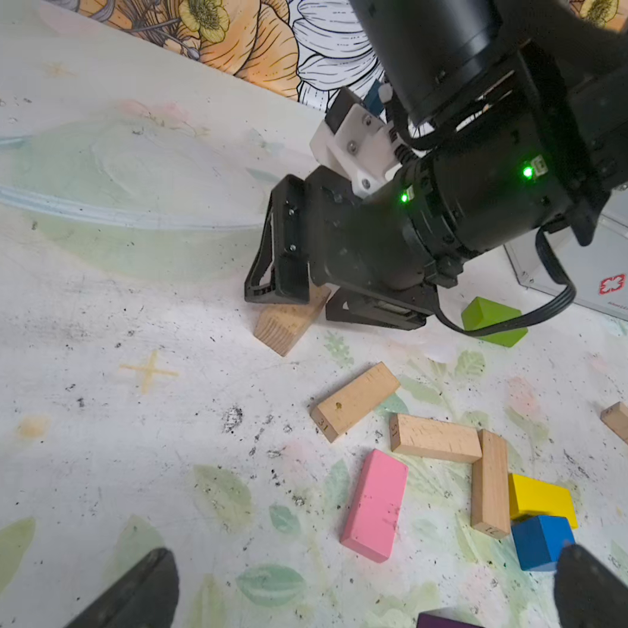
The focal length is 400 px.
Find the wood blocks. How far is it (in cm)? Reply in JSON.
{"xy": [436, 437], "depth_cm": 30.9}
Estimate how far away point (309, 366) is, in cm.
31.3
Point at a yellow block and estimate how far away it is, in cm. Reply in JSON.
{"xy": [542, 497], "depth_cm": 32.2}
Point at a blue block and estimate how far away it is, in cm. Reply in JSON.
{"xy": [542, 543], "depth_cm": 28.2}
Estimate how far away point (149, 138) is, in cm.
38.0
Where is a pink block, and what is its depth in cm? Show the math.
Pixel: (375, 506)
Edges: (352, 498), (399, 513)
Span in the image = sqrt((399 - 352)^2 + (513 - 498)^2) = 49 px
Physical span: about 3.2 cm
Distance = focal length * physical span / span in the image = 400 * 3.2 / 49 = 26.1 cm
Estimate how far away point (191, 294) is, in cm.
30.3
